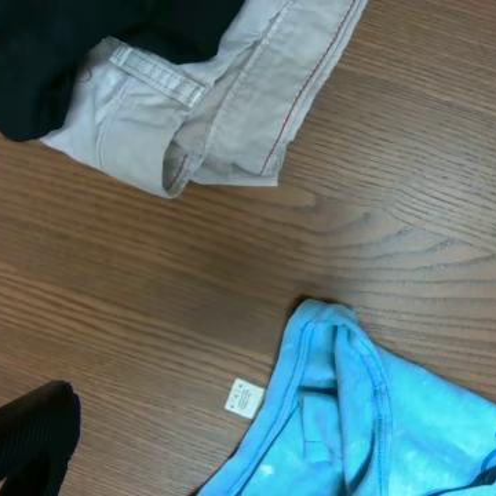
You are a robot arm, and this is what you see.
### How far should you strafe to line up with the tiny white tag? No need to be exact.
Left 4 cm

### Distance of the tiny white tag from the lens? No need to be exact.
33 cm

